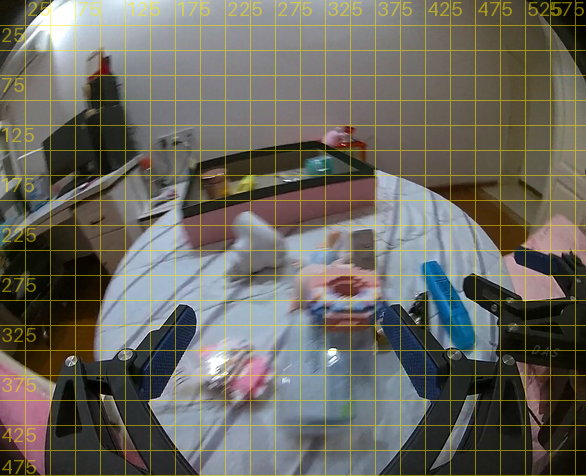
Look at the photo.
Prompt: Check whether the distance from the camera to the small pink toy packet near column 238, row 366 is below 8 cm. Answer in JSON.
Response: {"answer": false}

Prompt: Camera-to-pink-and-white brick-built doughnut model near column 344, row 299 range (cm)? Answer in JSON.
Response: {"answer_cm": 13.3}

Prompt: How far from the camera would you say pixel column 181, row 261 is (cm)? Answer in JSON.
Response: {"answer_cm": 25.9}

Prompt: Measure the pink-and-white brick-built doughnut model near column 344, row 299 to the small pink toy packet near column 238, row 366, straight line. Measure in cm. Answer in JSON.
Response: {"answer_cm": 8.4}

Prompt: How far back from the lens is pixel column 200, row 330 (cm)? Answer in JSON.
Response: {"answer_cm": 17.9}

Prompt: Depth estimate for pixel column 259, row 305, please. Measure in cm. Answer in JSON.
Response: {"answer_cm": 19.8}

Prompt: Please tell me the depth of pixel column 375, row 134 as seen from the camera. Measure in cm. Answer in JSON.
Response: {"answer_cm": 145.5}

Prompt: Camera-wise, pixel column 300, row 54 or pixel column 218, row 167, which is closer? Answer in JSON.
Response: {"answer": "pixel column 218, row 167"}

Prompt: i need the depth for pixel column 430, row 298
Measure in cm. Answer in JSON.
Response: {"answer_cm": 17.7}

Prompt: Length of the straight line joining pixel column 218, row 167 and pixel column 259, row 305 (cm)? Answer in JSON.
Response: {"answer_cm": 35.0}

